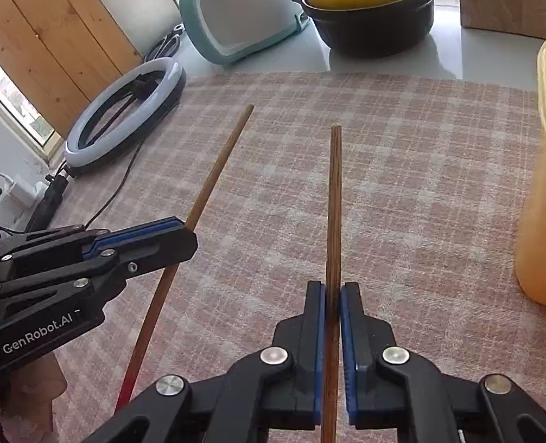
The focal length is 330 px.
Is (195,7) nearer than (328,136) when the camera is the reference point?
No

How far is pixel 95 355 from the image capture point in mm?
287

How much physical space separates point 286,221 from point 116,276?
16.0cm

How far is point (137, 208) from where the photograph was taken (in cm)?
37.0

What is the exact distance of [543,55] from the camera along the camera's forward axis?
0.311 feet

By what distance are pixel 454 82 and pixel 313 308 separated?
29.7cm

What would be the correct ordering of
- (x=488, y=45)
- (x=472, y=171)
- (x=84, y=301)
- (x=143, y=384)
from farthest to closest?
(x=488, y=45), (x=143, y=384), (x=472, y=171), (x=84, y=301)

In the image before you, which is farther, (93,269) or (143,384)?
(143,384)

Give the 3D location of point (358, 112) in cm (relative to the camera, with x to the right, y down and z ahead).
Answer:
(8.2, -10.7, 30.8)

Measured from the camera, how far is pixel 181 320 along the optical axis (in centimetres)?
26.9

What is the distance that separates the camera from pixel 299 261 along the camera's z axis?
0.252 meters

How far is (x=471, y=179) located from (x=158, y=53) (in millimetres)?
648

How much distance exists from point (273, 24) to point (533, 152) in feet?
1.253

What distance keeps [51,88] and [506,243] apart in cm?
71.5

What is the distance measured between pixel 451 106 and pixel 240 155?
21.7 centimetres

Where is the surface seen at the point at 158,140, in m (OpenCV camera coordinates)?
(-0.160, -0.108, 0.429)

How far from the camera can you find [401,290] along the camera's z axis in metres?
0.208

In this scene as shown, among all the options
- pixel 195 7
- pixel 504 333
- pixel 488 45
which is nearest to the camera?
pixel 504 333

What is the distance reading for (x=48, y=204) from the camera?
1.490 ft

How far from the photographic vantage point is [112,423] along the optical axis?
5.9 cm

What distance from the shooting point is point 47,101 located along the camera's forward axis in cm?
49.8

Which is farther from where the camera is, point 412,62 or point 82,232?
point 412,62

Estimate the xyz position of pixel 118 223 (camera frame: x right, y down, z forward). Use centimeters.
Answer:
(-18.7, 0.4, 37.2)
